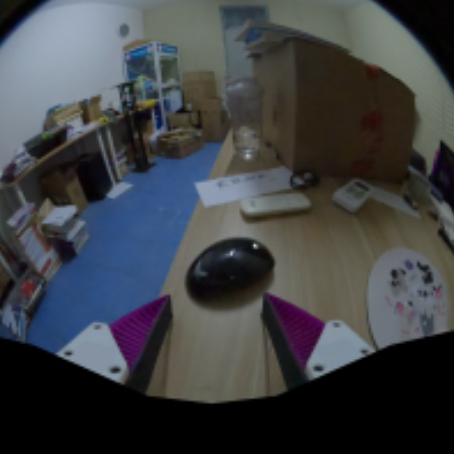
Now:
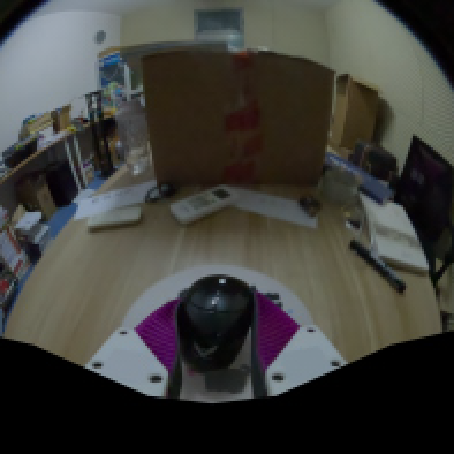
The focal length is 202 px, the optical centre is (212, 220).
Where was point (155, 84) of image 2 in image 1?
[308, 68]
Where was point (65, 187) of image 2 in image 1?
[98, 181]
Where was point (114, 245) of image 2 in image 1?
[300, 236]
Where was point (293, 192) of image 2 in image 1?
[395, 188]
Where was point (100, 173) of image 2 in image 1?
[134, 168]
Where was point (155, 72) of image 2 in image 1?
[308, 57]
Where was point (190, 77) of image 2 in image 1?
[338, 73]
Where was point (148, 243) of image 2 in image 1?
[336, 231]
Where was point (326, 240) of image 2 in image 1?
[428, 228]
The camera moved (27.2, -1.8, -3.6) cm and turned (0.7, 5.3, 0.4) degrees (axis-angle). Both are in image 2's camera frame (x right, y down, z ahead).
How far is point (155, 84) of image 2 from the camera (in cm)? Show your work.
Same point in image 1: (308, 68)
Lens distortion: too large to triangulate
Depth by eye ≈ 32.3 cm
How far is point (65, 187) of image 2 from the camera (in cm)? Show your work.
Same point in image 1: (98, 181)
Lens distortion: too large to triangulate
Depth by eye ≈ 176.7 cm
